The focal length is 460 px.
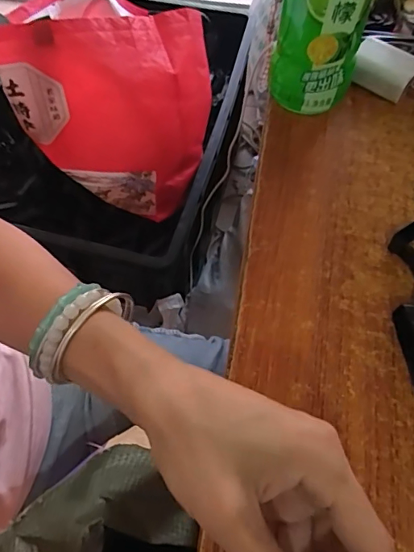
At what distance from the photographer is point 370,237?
321 millimetres

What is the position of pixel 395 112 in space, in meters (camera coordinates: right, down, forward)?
(0.151, -0.132, 0.373)

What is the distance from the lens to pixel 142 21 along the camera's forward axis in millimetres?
594

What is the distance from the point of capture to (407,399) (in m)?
0.272

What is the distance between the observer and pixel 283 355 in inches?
11.13

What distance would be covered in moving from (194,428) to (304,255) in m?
0.163

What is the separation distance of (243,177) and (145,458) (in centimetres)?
81.5

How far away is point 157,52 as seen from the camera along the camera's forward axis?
60.7 centimetres

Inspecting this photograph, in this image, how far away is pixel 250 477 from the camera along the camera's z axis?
0.586ft

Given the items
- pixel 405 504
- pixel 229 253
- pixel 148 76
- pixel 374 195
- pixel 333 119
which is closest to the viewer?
pixel 405 504

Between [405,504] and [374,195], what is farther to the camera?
[374,195]

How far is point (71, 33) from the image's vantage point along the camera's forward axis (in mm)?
531

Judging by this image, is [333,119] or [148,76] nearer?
[333,119]

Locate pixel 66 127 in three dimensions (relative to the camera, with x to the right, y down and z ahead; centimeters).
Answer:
(-19.0, -20.1, 61.1)

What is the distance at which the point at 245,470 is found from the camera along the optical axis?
0.178 m

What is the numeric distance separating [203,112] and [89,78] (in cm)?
19.2

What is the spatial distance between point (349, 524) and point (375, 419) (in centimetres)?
10.2

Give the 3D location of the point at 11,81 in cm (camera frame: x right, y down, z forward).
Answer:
(-23.5, -23.3, 53.9)

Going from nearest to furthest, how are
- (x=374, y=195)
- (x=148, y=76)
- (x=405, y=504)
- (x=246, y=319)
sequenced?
(x=405, y=504) < (x=246, y=319) < (x=374, y=195) < (x=148, y=76)

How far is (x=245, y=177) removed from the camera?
1097mm

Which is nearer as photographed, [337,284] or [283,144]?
[337,284]

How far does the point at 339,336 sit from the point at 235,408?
12.3 cm

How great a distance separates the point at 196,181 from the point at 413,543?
0.551m
